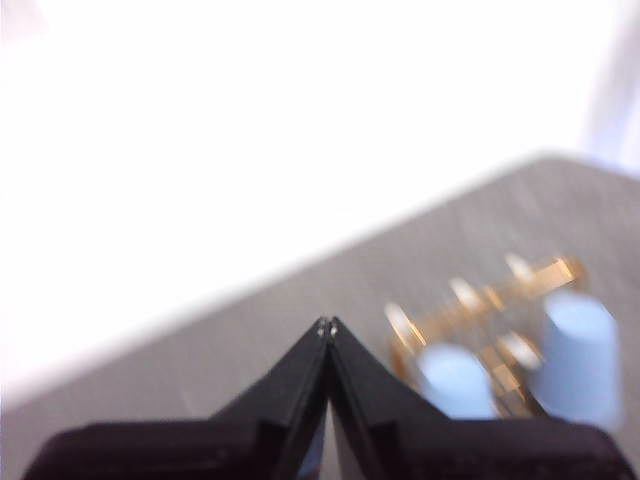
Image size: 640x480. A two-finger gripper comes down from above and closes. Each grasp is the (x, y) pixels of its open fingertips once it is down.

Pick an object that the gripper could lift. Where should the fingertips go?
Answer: [[492, 284], [543, 313]]

